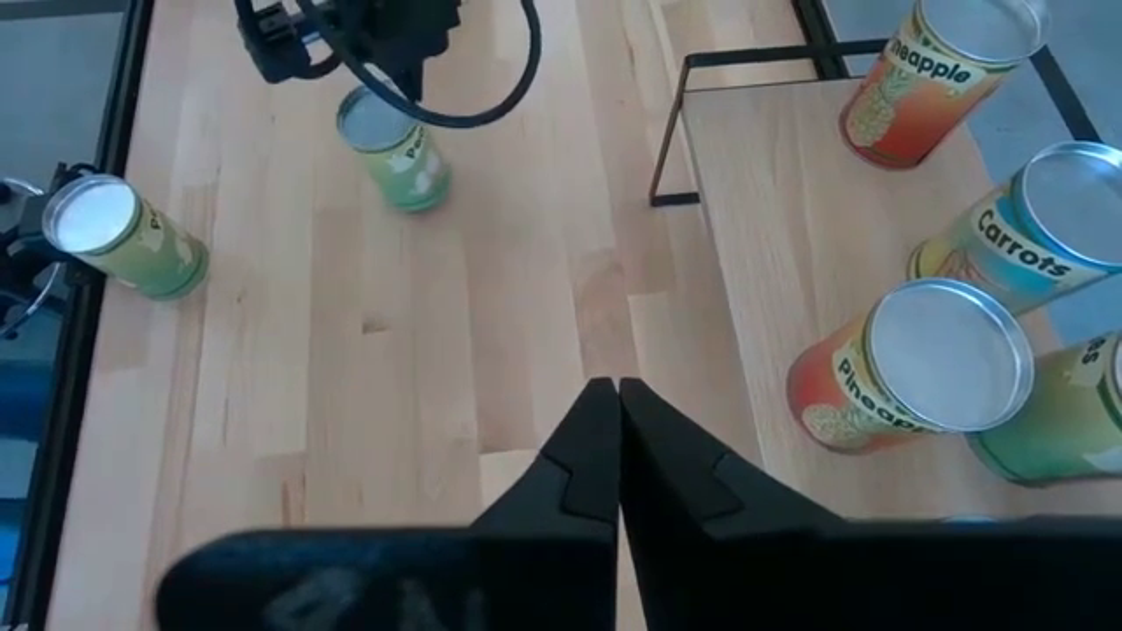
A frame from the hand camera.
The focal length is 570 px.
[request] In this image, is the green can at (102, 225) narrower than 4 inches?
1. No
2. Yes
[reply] 2
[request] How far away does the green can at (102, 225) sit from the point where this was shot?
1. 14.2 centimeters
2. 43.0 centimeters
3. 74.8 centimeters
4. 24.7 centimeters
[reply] 2
